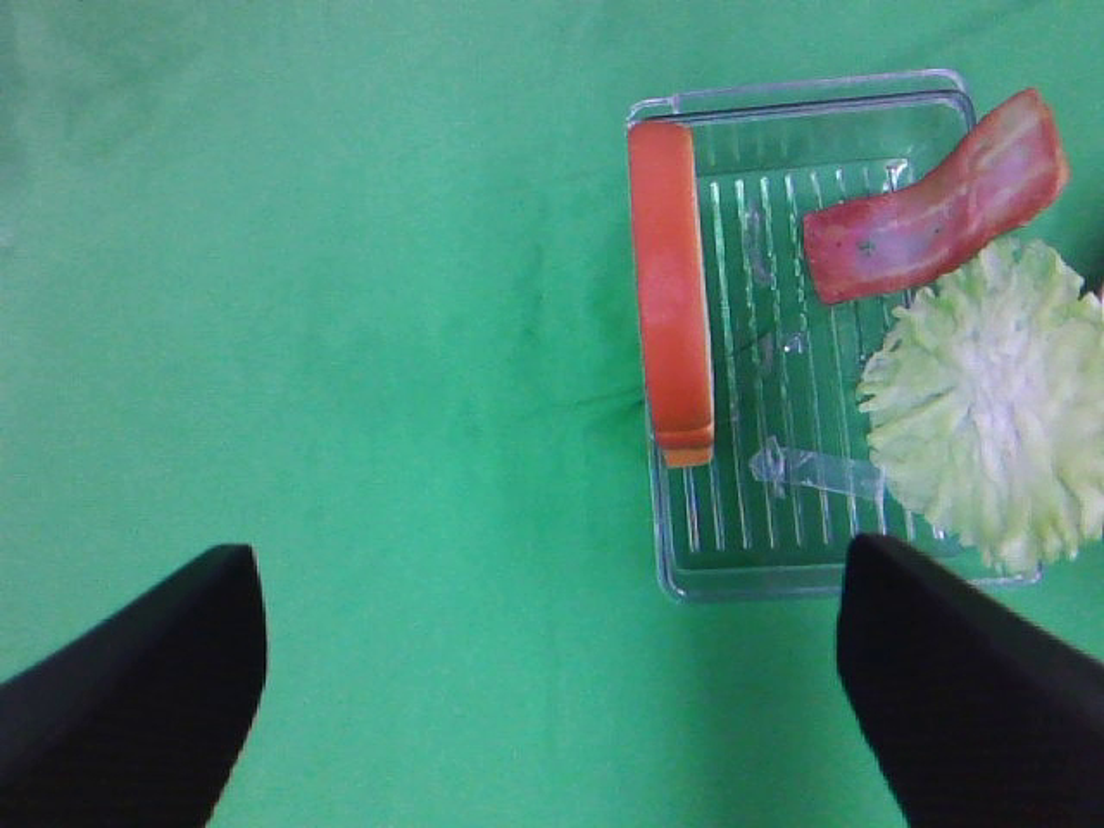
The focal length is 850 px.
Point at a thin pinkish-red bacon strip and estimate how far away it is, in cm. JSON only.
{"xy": [884, 242], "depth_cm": 37.1}
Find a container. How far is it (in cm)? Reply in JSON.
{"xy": [784, 150], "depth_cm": 37.0}
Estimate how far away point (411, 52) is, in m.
0.407
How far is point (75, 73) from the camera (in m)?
0.418
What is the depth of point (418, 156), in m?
0.398
